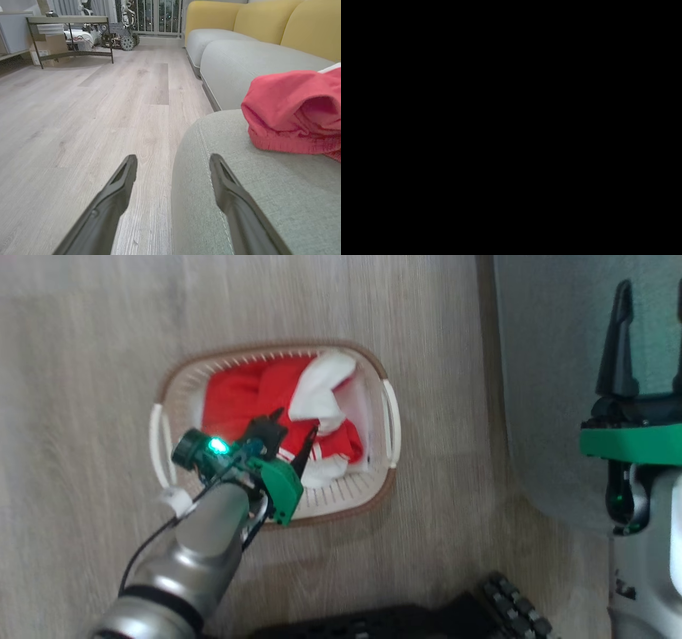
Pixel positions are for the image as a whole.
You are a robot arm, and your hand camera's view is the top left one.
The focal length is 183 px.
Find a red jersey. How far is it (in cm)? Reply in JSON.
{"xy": [303, 109], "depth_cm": 21.0}
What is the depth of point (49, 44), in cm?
187.3
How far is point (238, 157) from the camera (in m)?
0.258
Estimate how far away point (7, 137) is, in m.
0.873
